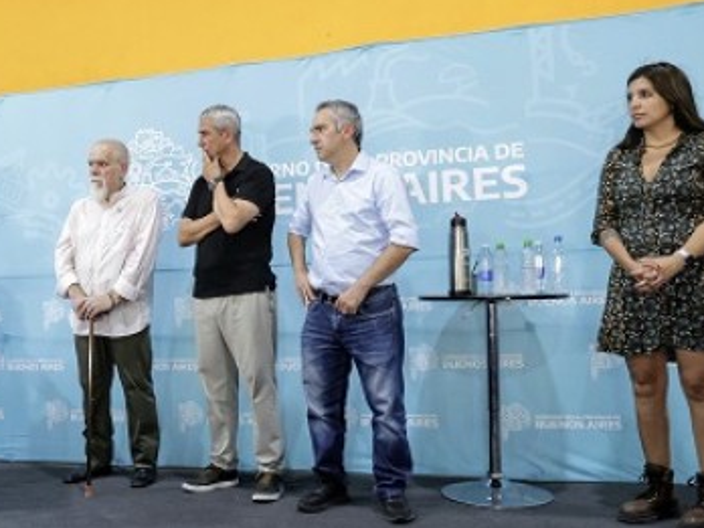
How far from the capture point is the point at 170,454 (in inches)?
151

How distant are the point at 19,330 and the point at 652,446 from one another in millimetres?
3065

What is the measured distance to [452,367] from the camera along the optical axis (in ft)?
11.7

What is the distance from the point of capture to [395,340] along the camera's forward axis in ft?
9.36

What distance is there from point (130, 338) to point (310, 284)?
0.97 meters

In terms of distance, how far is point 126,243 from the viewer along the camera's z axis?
11.0 ft

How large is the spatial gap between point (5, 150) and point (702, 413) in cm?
352

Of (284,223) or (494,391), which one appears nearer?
(494,391)

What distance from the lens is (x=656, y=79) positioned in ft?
8.66

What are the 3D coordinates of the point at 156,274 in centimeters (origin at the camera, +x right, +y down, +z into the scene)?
(-100, 5, 389)

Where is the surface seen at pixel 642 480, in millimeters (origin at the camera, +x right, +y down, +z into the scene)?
(1149, 870, 3402)

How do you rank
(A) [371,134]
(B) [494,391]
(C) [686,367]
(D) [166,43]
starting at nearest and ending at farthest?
(C) [686,367], (B) [494,391], (A) [371,134], (D) [166,43]

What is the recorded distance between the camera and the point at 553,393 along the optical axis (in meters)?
3.50

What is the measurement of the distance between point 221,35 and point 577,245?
7.80ft

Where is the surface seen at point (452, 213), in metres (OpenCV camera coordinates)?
(0.43, -0.23, 3.59)

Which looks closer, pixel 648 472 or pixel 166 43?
pixel 648 472

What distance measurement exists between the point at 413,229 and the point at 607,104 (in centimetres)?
122

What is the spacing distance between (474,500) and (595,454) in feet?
2.22

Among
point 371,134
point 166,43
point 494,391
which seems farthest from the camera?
point 166,43

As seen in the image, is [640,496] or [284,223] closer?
[640,496]

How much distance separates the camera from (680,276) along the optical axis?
8.56ft

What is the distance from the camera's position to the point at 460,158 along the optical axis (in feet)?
11.8

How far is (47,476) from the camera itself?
353cm
